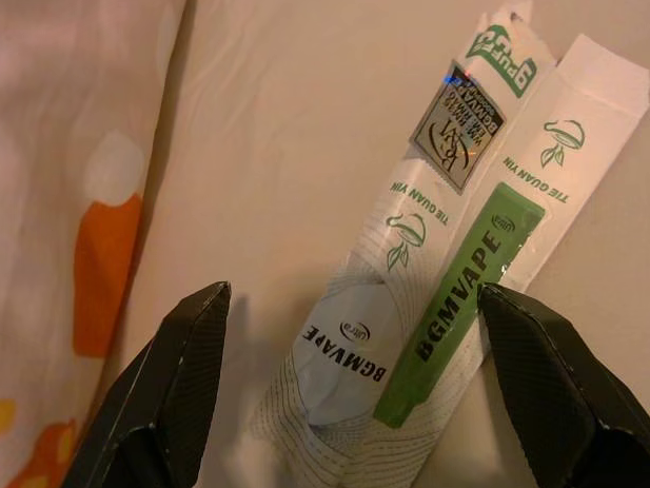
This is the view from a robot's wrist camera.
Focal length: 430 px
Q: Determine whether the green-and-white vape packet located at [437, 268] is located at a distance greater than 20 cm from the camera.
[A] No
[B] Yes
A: A
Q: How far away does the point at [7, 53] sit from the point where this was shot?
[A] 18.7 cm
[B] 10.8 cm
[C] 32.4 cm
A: B
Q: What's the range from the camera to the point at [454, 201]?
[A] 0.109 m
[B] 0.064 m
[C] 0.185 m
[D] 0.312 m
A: A
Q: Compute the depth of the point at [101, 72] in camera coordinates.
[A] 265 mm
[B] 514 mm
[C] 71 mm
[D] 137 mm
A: D
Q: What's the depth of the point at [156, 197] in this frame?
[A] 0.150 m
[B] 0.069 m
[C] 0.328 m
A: A
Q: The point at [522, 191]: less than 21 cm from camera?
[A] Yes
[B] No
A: A
